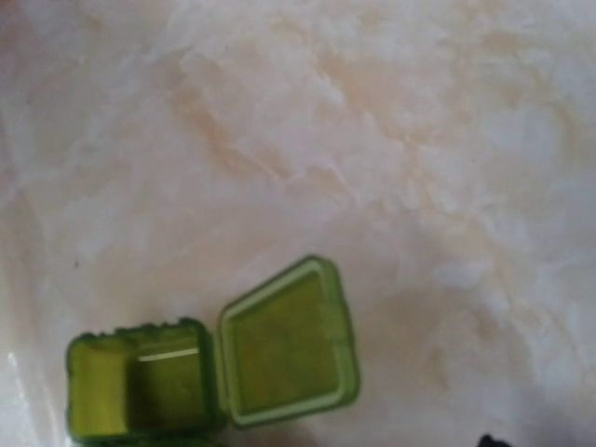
I'm checking: the spot at (554, 168) further than 9 cm from the camera? Reply YES or NO.
=> YES
How far does the spot at (16, 163) lie from the point of view of this shot? No need to be exact.
=> 18 cm
Need depth of the spot at (91, 49) from the camera. No need to be exact.
=> 20 cm
Looking at this photo, what's the depth of the spot at (311, 74)? No need to be exact.
=> 17 cm
